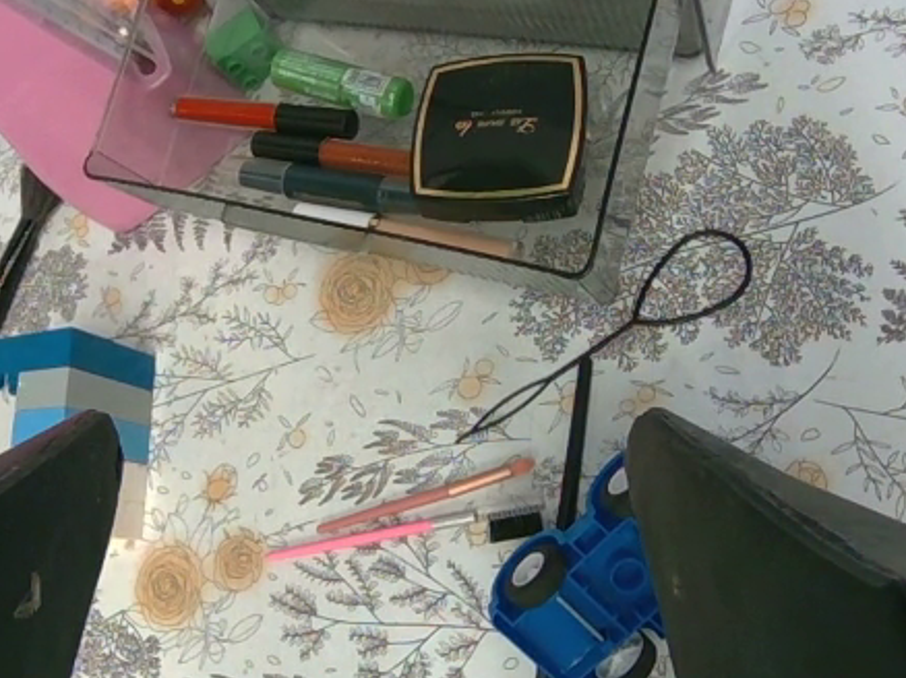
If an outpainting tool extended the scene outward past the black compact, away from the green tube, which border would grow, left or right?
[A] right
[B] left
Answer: [A]
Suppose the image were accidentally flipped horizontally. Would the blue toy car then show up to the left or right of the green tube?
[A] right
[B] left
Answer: [B]
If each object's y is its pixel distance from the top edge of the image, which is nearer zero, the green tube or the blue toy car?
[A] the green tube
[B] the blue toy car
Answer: [A]
